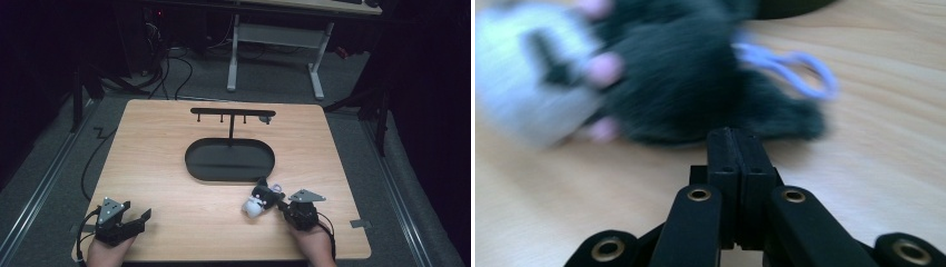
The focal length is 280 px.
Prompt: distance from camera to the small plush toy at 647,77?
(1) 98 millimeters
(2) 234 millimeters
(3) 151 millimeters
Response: (1)

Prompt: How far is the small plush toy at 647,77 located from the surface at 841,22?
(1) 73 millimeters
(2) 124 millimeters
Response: (2)

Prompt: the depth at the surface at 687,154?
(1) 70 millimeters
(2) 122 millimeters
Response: (2)

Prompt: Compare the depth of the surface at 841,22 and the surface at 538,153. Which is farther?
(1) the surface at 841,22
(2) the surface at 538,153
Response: (1)

